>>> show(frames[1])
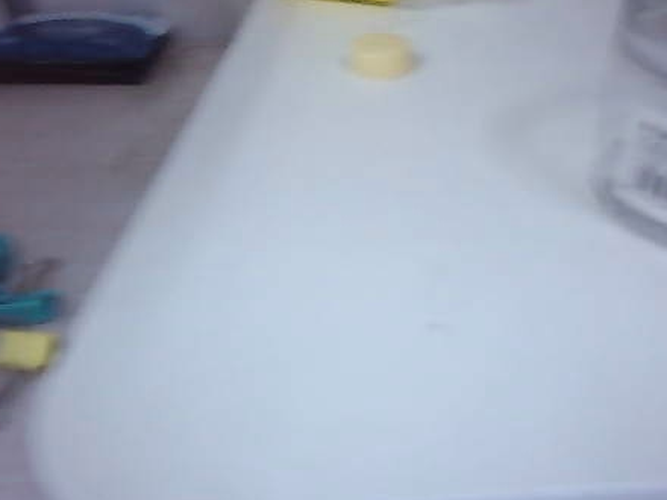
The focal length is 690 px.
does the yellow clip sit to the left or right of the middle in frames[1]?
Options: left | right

left

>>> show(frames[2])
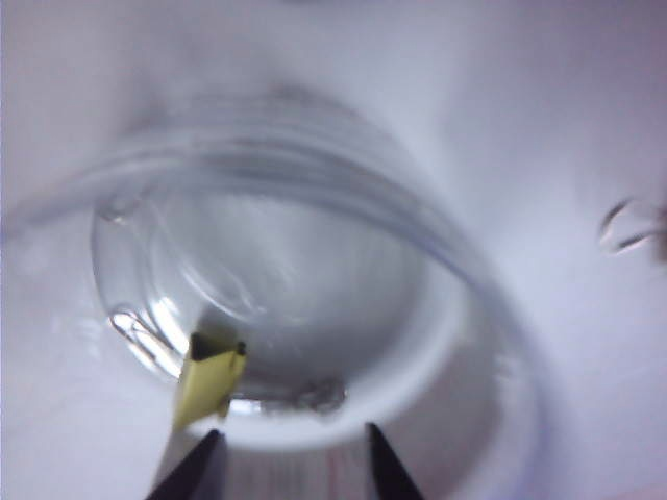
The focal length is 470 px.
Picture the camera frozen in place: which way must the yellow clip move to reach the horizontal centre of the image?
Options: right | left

right

